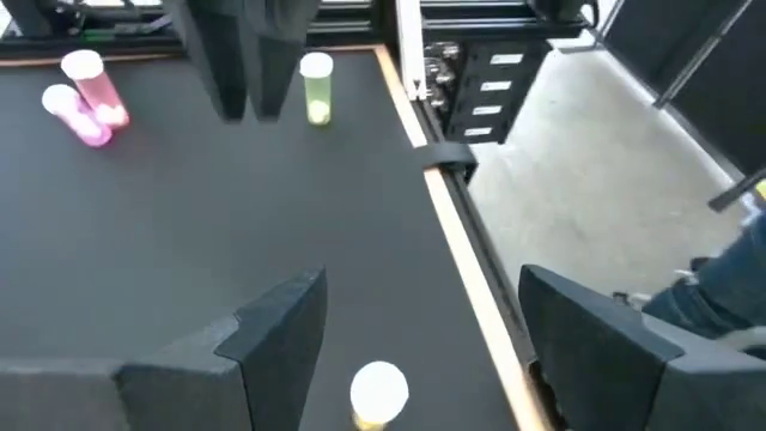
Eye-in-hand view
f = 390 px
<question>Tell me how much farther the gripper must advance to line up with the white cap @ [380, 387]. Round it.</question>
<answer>The gripper's remaining advance to be level with the white cap @ [380, 387] is 0.05 meters.</answer>
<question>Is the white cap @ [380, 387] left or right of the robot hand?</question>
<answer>The white cap @ [380, 387] lies to the gripper's left.</answer>
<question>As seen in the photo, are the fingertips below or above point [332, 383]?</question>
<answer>In the photo, the fingertips are above point [332, 383].</answer>
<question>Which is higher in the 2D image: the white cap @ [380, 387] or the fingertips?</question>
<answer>The fingertips are higher in the 2D image.</answer>
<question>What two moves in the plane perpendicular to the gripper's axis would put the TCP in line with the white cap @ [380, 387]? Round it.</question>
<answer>The alignment correction needed for the white cap @ [380, 387] in the gripper's own frame is 0.01 meters left and 0.09 meters down.</answer>
